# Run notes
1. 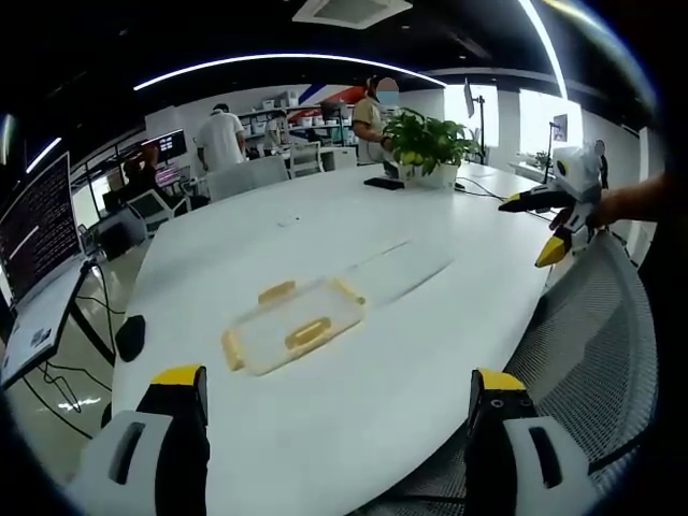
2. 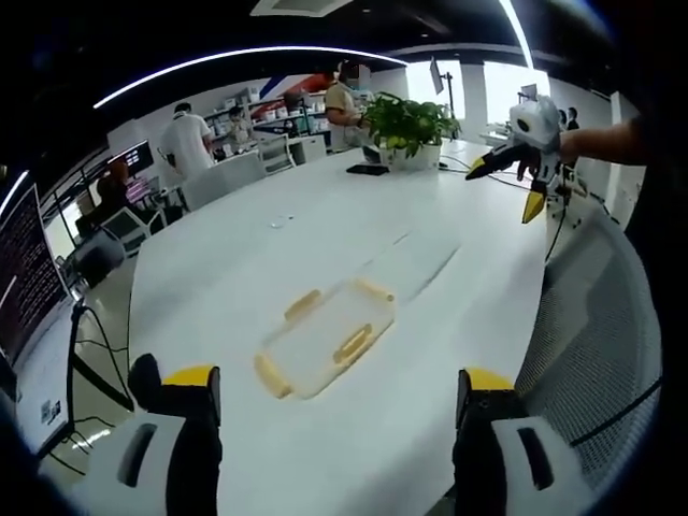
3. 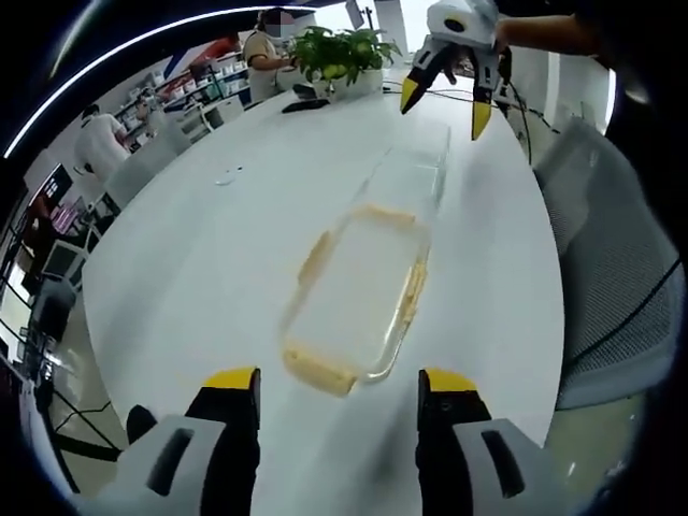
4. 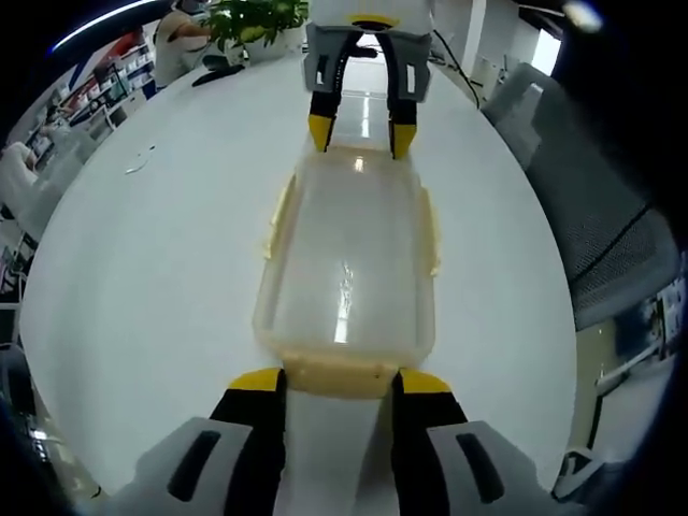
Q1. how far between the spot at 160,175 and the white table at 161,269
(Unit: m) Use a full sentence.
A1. As the crow flies, the spot at 160,175 to the white table at 161,269 is 0.156 m.

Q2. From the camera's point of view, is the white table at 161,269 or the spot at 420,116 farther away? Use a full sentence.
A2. Of the spot at 420,116 and the white table at 161,269, the more remote from the camera is the spot at 420,116.

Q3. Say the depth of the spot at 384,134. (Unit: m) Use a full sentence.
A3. From where the picture was taken, the spot at 384,134 is about 0.227 m away.

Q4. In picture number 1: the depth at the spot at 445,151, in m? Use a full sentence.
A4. Relative to the camera, the spot at 445,151 sits at a depth of 0.707 m.

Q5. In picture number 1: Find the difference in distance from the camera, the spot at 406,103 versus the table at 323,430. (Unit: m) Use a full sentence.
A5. The spot at 406,103 sits deeper in the scene than the table at 323,430, by 5.258 m.

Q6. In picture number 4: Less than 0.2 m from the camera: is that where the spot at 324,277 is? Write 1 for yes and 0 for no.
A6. 1

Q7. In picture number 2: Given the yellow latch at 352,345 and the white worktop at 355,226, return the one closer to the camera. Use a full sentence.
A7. Between the yellow latch at 352,345 and the white worktop at 355,226, the one closer to the camera is the yellow latch.

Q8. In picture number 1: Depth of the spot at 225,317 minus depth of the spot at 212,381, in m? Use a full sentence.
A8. The depth offset of the spot at 225,317 relative to the spot at 212,381 is 0.094 m.

